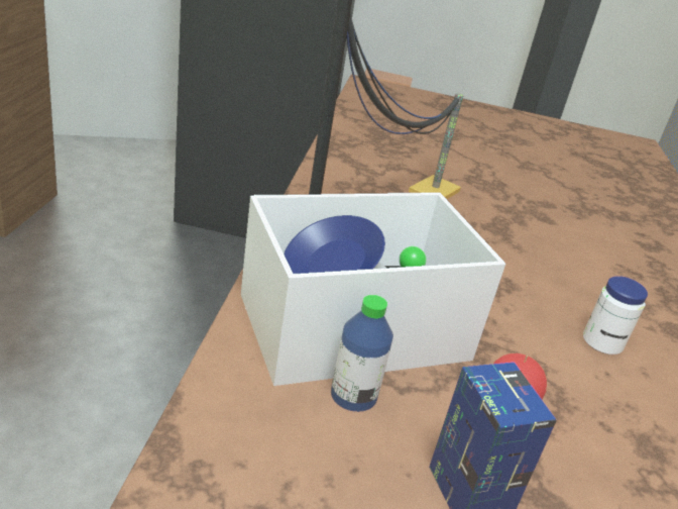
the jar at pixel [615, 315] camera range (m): 1.00
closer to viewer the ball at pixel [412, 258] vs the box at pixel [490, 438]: box
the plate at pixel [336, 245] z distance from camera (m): 0.94
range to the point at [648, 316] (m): 1.16
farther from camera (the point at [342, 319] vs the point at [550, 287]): point at [550, 287]
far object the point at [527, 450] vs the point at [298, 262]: point at [298, 262]
